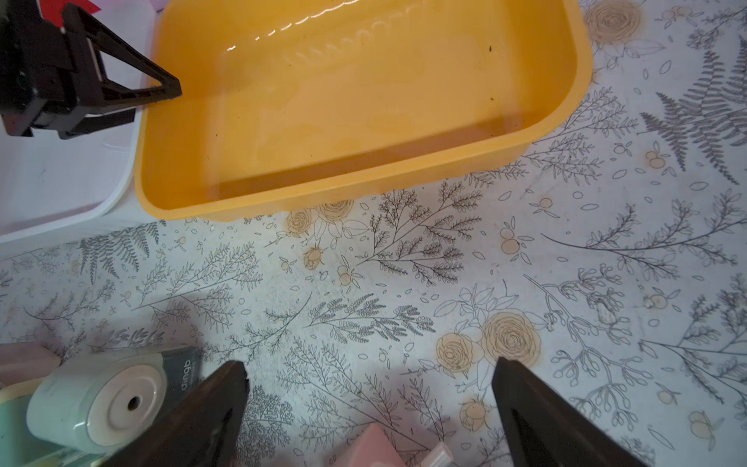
end effector lateral offset to the yellow box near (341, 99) - left: 1.3 inches
fingertips to the yellow box along approach axis - 9.6 inches
